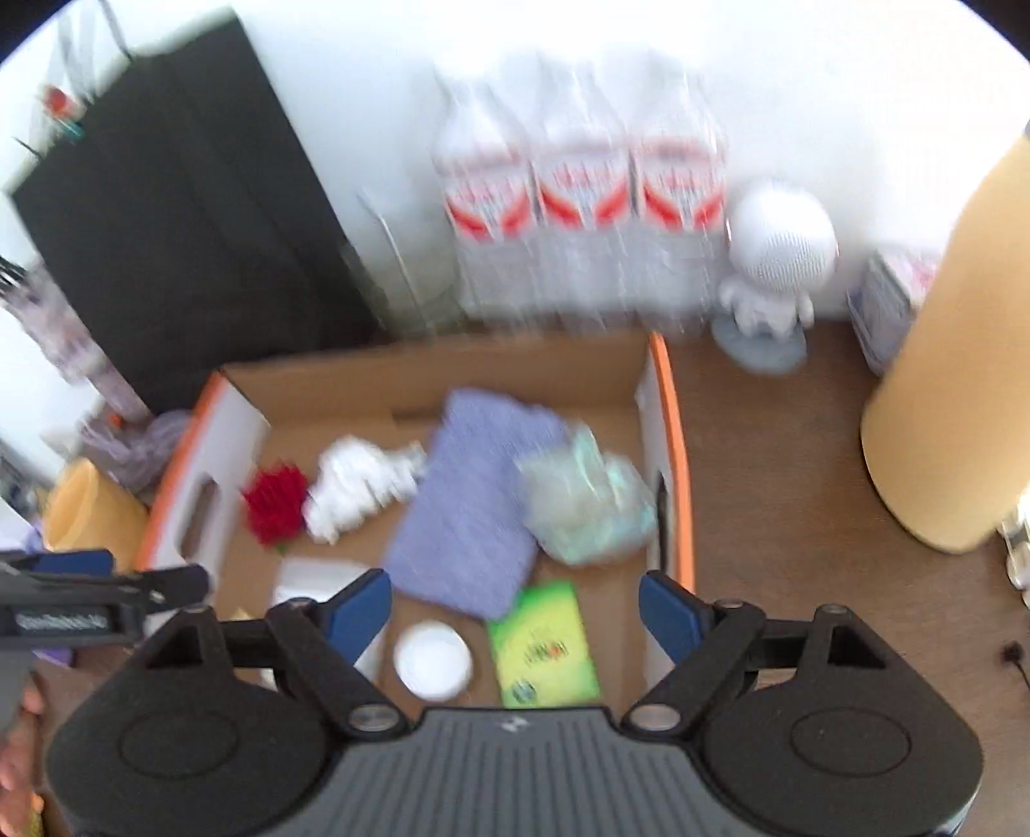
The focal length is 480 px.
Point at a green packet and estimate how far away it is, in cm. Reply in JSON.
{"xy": [544, 644], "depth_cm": 23.1}
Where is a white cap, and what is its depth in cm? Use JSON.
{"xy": [433, 658], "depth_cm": 24.0}
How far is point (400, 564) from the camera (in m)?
0.274
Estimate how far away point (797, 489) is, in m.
0.273
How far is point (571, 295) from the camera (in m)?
0.332
